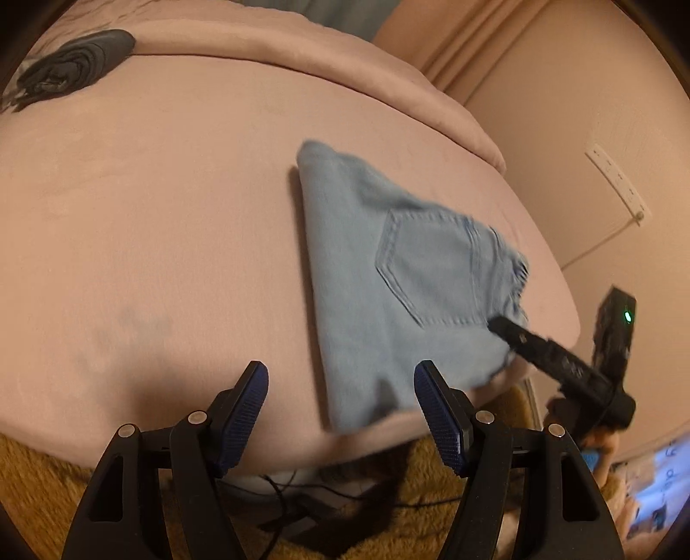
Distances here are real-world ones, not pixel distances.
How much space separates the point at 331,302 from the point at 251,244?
0.069 m

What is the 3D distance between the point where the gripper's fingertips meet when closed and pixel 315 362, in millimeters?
29

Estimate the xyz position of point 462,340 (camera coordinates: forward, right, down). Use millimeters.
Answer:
(198, 97, 36)

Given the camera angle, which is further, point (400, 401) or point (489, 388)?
point (489, 388)

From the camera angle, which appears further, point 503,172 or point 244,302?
point 503,172

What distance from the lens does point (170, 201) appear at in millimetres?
158

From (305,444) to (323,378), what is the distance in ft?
0.132

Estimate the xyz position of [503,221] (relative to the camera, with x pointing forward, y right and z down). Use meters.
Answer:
(0.502, 0.361, -0.165)

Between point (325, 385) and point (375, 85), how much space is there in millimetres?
683

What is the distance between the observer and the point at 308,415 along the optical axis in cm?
13.6

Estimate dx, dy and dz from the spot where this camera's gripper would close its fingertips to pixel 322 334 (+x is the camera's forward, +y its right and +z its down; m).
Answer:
(0.022, -0.010, -0.012)

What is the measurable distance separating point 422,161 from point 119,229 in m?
0.466

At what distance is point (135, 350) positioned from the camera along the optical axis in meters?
0.106

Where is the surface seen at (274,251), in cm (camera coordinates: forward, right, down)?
(18.1, -4.6, -3.0)

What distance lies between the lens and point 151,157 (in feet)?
0.547

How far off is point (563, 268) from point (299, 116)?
1.202 meters

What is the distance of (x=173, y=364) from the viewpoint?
0.115 m

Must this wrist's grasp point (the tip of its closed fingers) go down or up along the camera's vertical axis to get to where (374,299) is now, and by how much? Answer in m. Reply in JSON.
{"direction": "up", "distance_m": 0.032}

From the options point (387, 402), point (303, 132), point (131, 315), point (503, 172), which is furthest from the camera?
point (503, 172)

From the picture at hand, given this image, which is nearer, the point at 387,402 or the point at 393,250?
the point at 387,402

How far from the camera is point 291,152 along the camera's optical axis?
0.255 meters

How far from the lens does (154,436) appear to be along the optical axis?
2.55 inches

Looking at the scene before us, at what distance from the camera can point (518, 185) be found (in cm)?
104.9

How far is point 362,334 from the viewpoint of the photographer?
0.158 meters

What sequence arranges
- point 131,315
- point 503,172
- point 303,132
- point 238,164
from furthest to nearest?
point 503,172
point 303,132
point 238,164
point 131,315

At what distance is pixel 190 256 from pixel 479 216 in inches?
18.06

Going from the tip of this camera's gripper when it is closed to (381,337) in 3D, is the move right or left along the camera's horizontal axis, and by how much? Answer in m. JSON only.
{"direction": "right", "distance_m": 0.025}
